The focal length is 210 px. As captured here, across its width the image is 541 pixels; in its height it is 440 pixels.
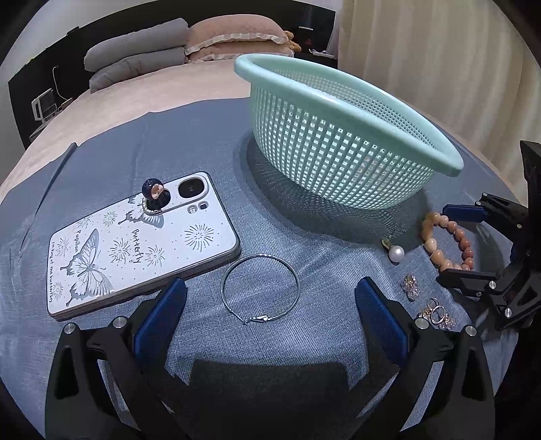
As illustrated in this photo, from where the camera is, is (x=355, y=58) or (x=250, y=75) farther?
(x=355, y=58)

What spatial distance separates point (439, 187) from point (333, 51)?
1.829 metres

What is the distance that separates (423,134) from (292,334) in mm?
223

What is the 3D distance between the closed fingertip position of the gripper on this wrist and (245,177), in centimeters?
8.1

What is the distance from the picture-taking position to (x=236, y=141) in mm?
200

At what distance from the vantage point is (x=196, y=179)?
5.86 inches

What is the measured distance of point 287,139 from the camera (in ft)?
0.379

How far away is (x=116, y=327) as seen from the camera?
2.18 inches

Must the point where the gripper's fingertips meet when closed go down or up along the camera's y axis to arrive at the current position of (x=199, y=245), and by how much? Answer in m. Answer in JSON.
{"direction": "up", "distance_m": 0.020}

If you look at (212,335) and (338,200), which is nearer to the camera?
(212,335)

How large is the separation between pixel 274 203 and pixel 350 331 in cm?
10.0

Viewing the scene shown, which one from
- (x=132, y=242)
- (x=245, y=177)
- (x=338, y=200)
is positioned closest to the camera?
(x=132, y=242)

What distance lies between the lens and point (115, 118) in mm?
278

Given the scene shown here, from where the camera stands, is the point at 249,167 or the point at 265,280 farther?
the point at 249,167

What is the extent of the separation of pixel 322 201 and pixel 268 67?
138mm

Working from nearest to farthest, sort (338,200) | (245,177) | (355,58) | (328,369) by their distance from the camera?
1. (328,369)
2. (338,200)
3. (245,177)
4. (355,58)

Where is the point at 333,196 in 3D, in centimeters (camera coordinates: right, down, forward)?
(4.3, -1.6, 13.6)

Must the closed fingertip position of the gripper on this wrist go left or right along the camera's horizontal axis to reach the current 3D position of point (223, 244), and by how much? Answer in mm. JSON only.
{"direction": "left", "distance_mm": 27}

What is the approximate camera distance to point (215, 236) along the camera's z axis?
0.122 metres

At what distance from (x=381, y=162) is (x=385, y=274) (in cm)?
7.2

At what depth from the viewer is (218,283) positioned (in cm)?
11.1

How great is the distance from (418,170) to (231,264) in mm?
121

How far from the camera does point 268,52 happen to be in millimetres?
1004

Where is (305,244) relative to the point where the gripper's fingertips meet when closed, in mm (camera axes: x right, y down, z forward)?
(23, -19, 0)

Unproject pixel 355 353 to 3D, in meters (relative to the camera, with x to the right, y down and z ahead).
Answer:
(0.044, 0.069, 0.084)

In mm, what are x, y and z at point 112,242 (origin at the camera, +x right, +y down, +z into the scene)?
(-106, 15, 110)

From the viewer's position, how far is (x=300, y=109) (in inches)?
3.36
